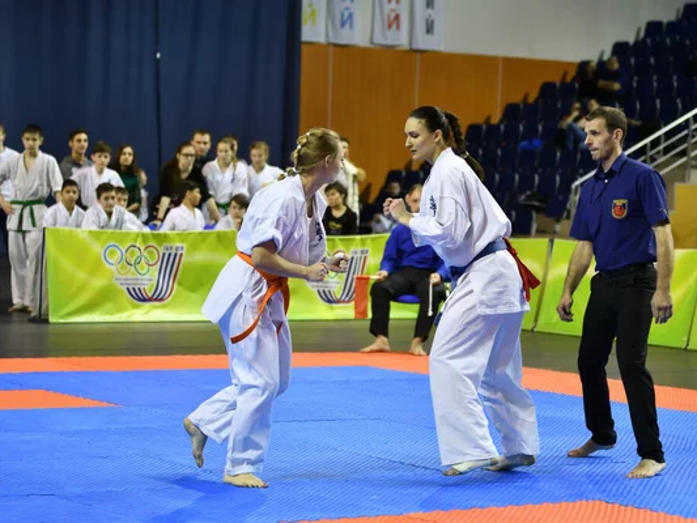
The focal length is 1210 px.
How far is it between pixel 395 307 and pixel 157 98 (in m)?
6.97

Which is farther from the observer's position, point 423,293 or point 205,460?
point 423,293

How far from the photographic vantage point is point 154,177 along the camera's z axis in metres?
18.8

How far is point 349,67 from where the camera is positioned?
21.4 meters

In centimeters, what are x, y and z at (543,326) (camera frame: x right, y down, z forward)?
(203, 67, 1258)

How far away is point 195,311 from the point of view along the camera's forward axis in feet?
41.1

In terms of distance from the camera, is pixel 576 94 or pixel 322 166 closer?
pixel 322 166

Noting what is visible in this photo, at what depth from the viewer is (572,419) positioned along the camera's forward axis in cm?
714

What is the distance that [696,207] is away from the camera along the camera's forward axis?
16.0 meters

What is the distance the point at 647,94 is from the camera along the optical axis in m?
18.9

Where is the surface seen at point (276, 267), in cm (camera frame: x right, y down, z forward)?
(-30, 2, 504)

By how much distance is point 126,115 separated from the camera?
732 inches

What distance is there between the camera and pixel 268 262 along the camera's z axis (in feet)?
16.5

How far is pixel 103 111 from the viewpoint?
18.4 meters

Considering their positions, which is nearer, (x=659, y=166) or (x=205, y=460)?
(x=205, y=460)

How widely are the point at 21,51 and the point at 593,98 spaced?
351 inches

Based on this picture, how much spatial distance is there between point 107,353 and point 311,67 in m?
12.1

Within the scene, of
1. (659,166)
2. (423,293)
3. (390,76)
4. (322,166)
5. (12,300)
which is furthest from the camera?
(390,76)

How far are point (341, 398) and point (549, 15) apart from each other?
56.2ft

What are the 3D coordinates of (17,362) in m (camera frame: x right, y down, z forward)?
(-2.47, 0.76, 9.00)

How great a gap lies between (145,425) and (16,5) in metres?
12.5

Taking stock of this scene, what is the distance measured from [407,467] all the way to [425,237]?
1.09 metres

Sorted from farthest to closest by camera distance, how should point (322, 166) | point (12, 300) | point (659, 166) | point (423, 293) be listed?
point (659, 166) → point (12, 300) → point (423, 293) → point (322, 166)
